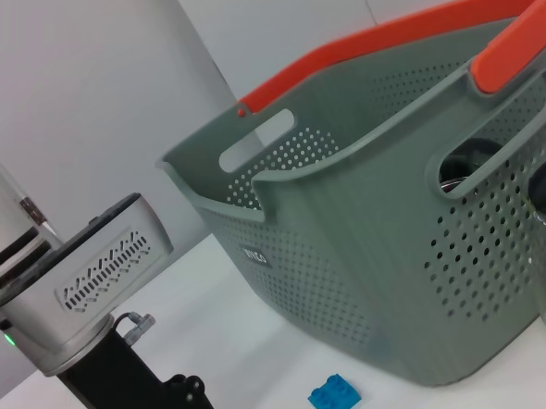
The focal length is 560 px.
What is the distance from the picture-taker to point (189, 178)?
612 millimetres

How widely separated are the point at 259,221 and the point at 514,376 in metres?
0.202

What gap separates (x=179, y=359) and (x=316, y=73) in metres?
0.363

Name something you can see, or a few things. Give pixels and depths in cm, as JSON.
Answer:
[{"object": "bin", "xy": [355, 234], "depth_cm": 33.7}, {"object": "blue block", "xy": [333, 398], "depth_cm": 42.3}]

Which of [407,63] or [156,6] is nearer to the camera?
[407,63]

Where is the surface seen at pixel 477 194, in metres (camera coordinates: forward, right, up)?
(0.354, 0.130, 0.006)

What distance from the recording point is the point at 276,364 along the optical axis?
0.515m

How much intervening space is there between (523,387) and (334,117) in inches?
16.04

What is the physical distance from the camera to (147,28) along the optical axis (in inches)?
33.65

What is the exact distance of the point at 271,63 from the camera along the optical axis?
31.02 inches

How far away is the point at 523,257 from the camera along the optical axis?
0.387 metres

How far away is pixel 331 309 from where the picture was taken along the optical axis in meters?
0.418

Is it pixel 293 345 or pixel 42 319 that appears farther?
pixel 293 345

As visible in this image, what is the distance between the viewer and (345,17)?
24.49 inches

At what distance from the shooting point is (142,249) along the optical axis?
1.162ft

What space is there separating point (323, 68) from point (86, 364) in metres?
0.446

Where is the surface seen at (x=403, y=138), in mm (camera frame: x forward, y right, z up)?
(317, 74, 38)

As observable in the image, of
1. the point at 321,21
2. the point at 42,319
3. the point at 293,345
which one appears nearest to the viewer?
the point at 42,319
